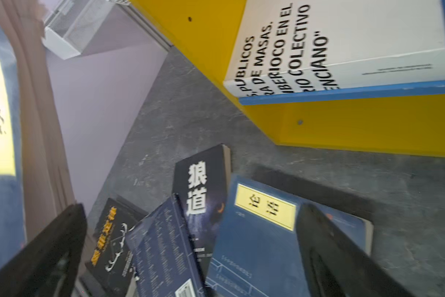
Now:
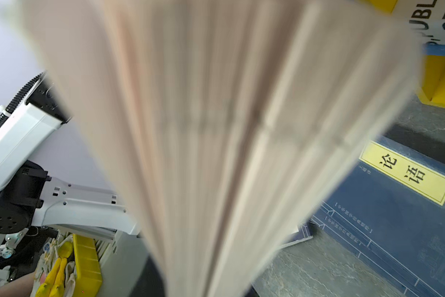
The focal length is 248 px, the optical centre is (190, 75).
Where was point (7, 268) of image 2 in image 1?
out of view
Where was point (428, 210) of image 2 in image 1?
[285, 239]
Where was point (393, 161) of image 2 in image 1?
[257, 200]
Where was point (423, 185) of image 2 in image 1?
[279, 216]
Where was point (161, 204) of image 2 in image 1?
moved
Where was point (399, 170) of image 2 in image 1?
[262, 207]
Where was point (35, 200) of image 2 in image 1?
moved
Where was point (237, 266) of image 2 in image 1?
moved
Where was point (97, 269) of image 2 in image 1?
out of view
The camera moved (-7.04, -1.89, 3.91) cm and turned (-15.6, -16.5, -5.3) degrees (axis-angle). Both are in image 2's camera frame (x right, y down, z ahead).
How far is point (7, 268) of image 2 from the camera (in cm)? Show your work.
Same point in image 1: out of view, so can't triangulate
Depth by eye ≈ 106.5 cm
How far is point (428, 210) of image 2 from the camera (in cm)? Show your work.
Same point in image 1: (285, 239)
Lens distortion: small, but non-square pixels can throw off triangulation
Depth by eye ≈ 28.8 cm
